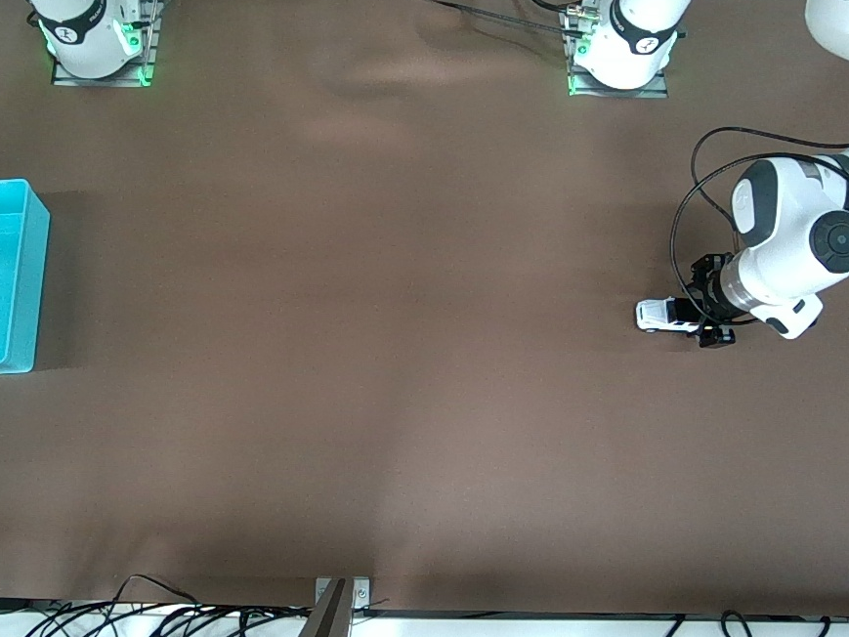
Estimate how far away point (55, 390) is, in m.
1.057
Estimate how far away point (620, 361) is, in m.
1.071
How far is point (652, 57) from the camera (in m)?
1.186
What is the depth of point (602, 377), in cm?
106.2
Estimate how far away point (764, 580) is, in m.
0.967
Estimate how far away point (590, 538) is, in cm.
98.1
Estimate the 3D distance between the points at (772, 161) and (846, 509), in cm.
60.5
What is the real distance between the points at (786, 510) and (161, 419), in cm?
100.4
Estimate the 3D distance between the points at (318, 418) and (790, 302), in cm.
68.5
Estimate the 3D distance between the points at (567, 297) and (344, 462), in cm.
47.7
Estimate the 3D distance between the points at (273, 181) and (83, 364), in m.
0.463
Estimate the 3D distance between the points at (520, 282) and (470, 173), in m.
0.230
